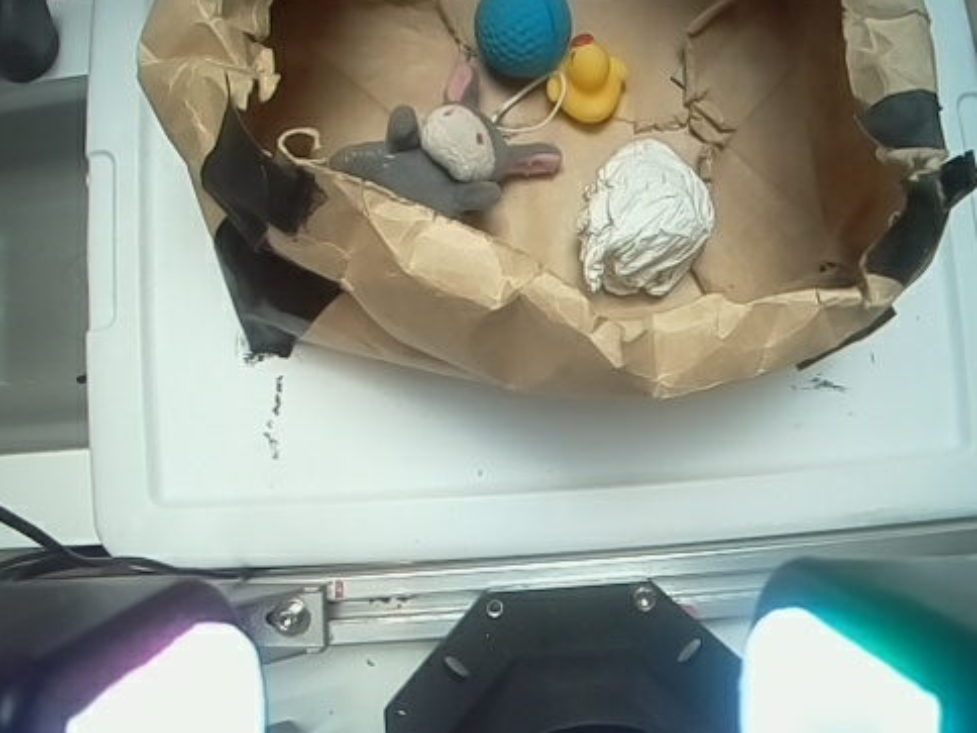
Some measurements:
After applying np.flipud to the image, which would appear lower, the grey bunny or the blue ball?
A. the blue ball
B. the grey bunny
Answer: A.
If the yellow duck is pushed straight away from the grey bunny, which way does the yellow duck slide in the image, left or right?
A. left
B. right
Answer: B.
Tap the grey bunny on its right side, camera view. Does the grey bunny end up farther or closer, relative to the yellow duck?
A. farther
B. closer
Answer: A.
